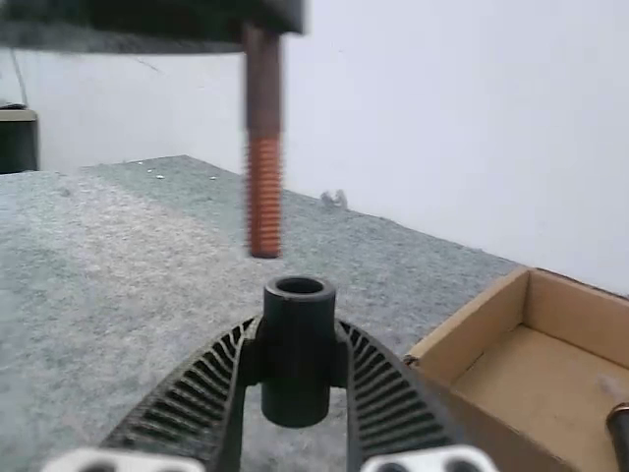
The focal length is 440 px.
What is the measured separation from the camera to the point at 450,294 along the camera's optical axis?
0.33 m

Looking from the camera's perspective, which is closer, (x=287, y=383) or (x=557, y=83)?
(x=287, y=383)

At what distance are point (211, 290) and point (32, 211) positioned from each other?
22.4 cm

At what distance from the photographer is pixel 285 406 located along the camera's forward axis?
0.388 feet

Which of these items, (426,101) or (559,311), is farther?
(426,101)

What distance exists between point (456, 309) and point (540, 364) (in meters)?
0.07

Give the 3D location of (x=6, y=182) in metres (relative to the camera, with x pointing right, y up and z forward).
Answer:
(-0.341, 0.058, 0.475)

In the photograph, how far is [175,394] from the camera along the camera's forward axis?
89mm

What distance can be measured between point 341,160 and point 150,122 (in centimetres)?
36.1

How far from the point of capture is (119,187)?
49.7 centimetres

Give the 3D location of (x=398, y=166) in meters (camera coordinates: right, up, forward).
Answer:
(0.077, 0.073, 0.459)

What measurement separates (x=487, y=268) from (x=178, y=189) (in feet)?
1.13

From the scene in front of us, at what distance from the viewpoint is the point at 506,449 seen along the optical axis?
15.5 cm

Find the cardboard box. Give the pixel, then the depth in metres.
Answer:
[496,328], 0.262 metres

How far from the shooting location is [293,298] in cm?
11.4

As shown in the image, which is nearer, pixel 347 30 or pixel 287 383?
pixel 287 383

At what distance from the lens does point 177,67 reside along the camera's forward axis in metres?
0.63

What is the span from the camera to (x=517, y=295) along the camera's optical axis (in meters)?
0.27

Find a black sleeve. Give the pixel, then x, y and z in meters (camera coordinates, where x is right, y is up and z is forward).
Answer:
[298, 343], at (-0.007, -0.028, 0.115)
